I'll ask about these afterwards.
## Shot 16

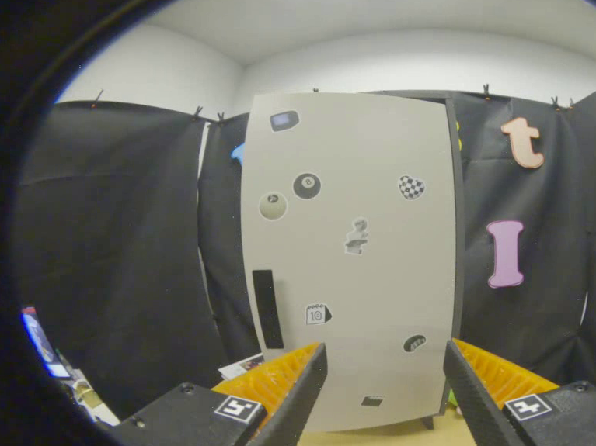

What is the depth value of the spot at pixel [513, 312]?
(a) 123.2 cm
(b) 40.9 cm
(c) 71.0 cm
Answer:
(c) 71.0 cm
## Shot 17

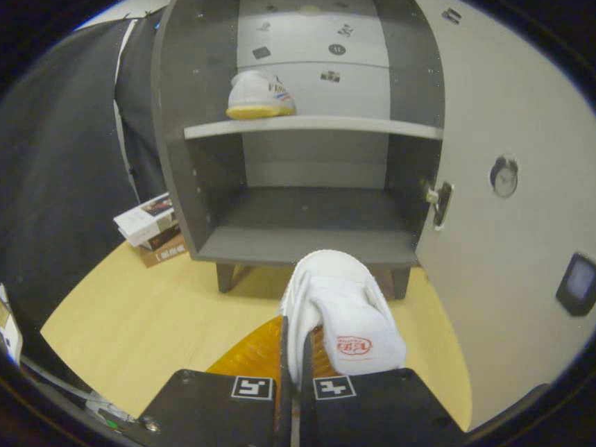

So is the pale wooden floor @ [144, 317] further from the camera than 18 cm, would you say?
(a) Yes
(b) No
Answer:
(a) Yes
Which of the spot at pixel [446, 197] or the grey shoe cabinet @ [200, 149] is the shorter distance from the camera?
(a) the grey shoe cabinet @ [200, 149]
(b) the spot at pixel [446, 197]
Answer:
(b) the spot at pixel [446, 197]
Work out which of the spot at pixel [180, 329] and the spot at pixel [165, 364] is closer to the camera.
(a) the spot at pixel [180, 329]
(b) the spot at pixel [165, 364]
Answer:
(b) the spot at pixel [165, 364]
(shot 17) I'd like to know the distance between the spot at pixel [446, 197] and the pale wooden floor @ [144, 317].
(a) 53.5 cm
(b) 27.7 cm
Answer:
(a) 53.5 cm
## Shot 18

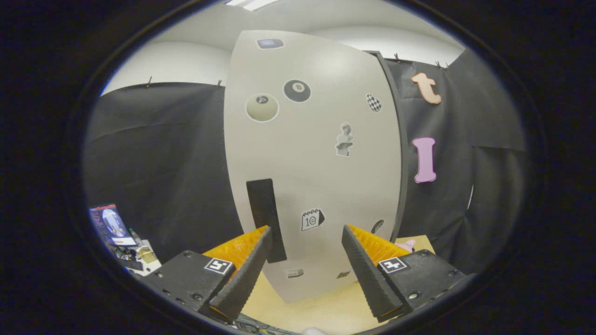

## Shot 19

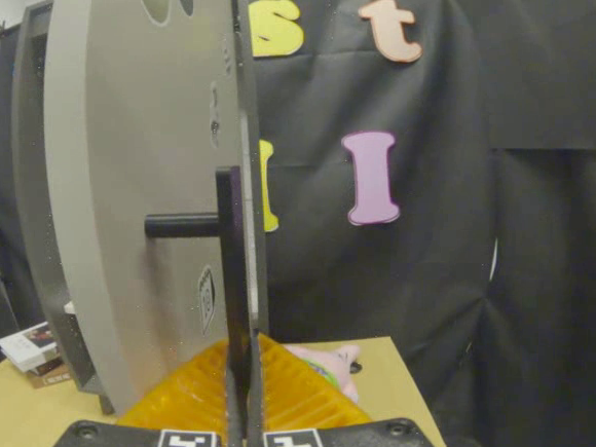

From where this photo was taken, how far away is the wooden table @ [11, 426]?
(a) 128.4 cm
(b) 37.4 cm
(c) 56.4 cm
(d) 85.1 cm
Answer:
(b) 37.4 cm
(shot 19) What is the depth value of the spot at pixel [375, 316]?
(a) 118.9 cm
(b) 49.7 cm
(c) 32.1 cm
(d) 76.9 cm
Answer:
(a) 118.9 cm
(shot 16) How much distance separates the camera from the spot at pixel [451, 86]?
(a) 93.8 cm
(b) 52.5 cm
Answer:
(a) 93.8 cm
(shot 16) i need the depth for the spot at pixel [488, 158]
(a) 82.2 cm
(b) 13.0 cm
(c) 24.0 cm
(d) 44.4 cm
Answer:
(a) 82.2 cm
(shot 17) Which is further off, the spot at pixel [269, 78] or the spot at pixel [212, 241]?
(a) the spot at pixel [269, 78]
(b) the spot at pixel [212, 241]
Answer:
(b) the spot at pixel [212, 241]
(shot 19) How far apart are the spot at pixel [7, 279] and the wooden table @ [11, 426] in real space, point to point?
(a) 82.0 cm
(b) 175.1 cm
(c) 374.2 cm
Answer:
(a) 82.0 cm
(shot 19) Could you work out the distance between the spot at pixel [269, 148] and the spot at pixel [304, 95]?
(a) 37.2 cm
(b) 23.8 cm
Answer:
(b) 23.8 cm
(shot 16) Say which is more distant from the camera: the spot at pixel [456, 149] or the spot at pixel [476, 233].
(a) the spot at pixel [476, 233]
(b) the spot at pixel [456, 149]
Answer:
(a) the spot at pixel [476, 233]
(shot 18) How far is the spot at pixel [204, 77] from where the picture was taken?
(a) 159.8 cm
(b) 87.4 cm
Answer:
(b) 87.4 cm
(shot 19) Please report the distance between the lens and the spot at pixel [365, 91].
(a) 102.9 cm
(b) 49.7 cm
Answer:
(a) 102.9 cm
